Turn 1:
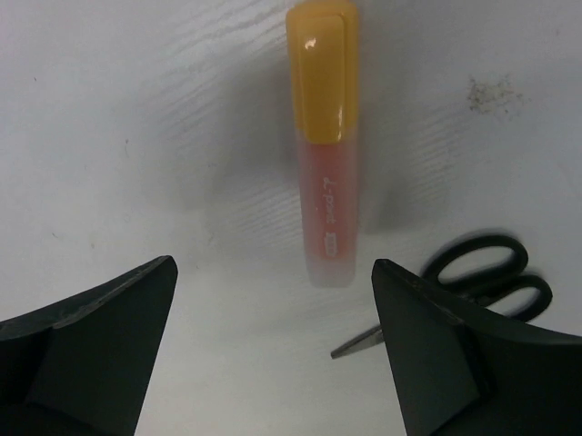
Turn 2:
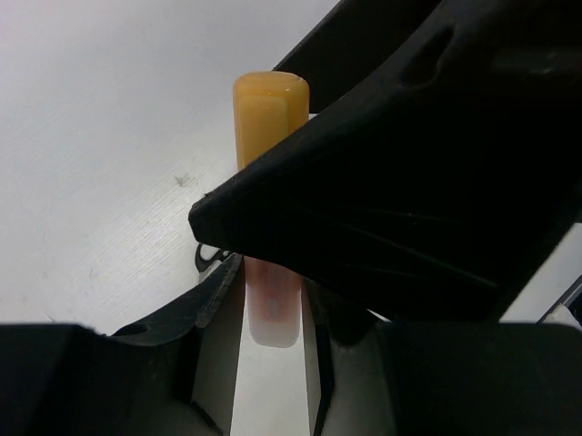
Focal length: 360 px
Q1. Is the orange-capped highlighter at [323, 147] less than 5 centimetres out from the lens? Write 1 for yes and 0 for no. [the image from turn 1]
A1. 0

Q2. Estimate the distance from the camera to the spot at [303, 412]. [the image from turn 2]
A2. The depth is 41.5 centimetres.

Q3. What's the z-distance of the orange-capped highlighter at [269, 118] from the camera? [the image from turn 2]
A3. About 10.1 centimetres from the camera.

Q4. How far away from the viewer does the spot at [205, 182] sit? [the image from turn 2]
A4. Close to 38.3 centimetres.

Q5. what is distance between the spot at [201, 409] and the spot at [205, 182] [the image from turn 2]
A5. ~33.0 centimetres

